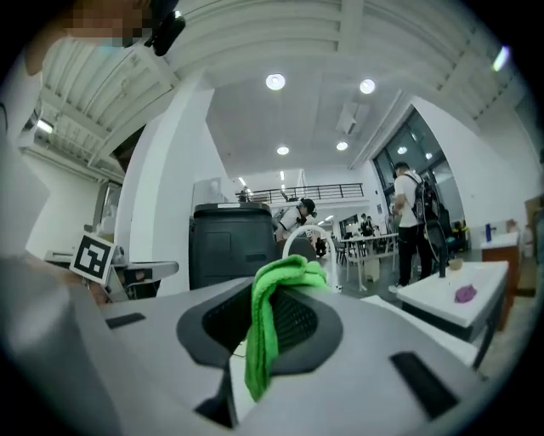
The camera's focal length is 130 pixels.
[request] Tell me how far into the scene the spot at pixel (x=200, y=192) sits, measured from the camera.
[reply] 2.00m
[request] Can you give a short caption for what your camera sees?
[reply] Robot gripper in a busy white indoor space
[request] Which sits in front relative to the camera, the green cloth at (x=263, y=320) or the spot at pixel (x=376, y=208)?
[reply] the green cloth at (x=263, y=320)
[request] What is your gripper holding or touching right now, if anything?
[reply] My gripper is holding a green cloth.
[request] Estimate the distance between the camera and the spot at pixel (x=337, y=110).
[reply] 3.31m
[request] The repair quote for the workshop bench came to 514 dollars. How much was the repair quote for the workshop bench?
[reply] 514 dollars
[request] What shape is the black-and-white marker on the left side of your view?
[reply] The marker is square.
